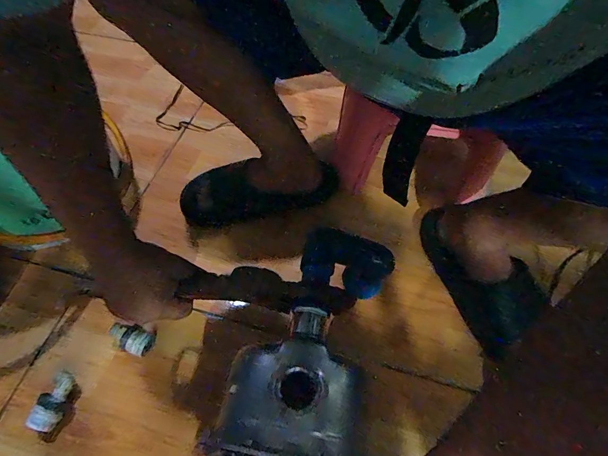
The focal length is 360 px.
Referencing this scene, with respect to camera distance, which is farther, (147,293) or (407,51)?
(147,293)

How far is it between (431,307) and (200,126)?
0.554 metres

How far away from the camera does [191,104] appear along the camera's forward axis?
0.765m

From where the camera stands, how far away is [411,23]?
20.5 cm

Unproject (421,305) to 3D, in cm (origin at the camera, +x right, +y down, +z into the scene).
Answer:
(17.9, 11.8, 54.8)

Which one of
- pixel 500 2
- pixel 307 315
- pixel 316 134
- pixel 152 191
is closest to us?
pixel 500 2

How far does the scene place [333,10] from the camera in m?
0.233

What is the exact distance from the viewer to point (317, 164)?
23.72 inches

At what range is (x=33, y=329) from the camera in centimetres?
51.6

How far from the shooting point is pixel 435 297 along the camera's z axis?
547 millimetres

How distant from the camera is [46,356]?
50.1cm

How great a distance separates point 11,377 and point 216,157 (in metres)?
0.464

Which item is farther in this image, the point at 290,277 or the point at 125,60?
the point at 125,60

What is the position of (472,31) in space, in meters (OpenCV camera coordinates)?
(0.084, -0.098, 0.178)

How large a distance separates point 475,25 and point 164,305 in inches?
14.43

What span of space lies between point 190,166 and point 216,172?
9.6 centimetres

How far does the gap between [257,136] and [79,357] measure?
1.341 feet

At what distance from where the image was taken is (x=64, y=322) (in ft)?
1.705

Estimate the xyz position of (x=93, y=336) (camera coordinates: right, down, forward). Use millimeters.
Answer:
(-302, 155, 514)

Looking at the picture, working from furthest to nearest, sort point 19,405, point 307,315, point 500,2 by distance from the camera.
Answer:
1. point 19,405
2. point 307,315
3. point 500,2

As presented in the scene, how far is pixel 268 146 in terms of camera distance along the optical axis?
1.857 feet

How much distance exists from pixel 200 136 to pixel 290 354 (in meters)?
0.519
